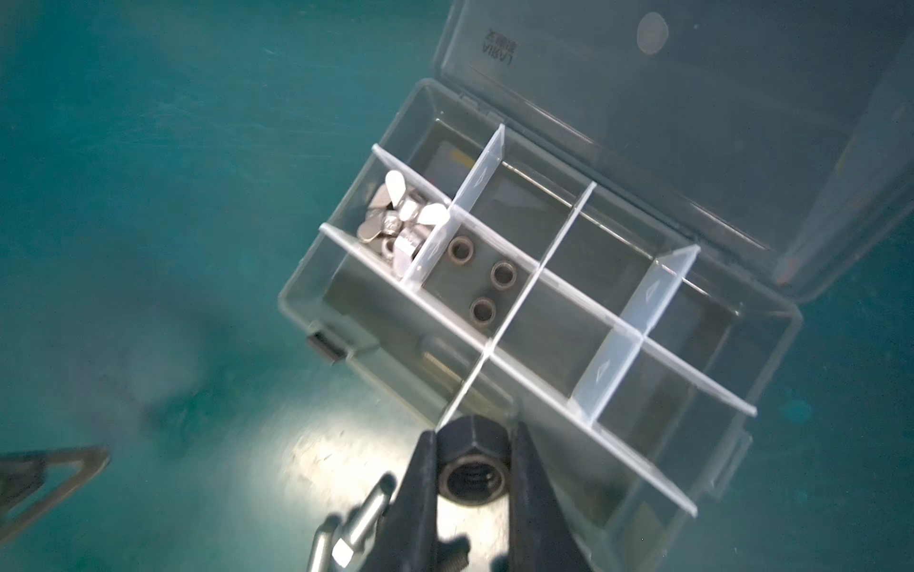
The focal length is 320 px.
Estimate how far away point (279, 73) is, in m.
0.305
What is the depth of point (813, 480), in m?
0.227
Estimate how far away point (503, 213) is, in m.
0.265
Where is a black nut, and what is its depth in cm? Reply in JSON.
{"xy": [474, 444], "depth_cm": 8.1}
